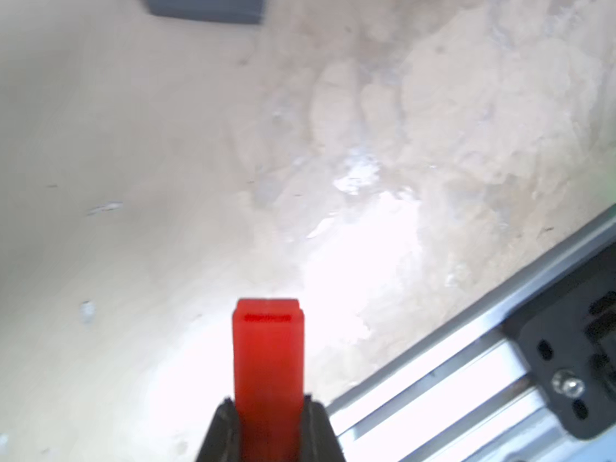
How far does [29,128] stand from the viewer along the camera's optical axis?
0.507 ft

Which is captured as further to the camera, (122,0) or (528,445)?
(528,445)

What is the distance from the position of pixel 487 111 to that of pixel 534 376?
4.93 inches

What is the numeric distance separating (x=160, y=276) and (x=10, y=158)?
0.084m

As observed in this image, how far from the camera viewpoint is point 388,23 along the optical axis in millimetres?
170

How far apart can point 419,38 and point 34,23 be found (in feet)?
0.569

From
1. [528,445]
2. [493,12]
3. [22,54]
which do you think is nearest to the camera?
[22,54]

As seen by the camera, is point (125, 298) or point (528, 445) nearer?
point (125, 298)

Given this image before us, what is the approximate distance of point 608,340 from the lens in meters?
0.189

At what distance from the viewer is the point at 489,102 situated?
0.181 meters

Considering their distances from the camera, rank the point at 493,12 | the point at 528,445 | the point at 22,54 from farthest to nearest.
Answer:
the point at 528,445 > the point at 493,12 > the point at 22,54

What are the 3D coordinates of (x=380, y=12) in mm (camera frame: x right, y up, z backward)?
(33, 94, -168)

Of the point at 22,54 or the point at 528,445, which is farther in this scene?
the point at 528,445

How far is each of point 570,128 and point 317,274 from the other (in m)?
0.139

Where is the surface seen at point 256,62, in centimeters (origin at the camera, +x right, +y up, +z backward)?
(-2.4, 7.2, -16.4)

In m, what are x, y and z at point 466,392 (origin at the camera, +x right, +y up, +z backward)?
(0.080, -0.077, -0.202)

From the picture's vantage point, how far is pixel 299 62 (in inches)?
6.57

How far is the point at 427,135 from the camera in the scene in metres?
0.180

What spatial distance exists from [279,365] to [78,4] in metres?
0.168

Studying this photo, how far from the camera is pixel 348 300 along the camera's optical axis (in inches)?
7.36

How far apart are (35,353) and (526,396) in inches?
9.72

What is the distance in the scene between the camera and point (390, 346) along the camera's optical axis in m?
0.193

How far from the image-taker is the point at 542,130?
18.7 centimetres
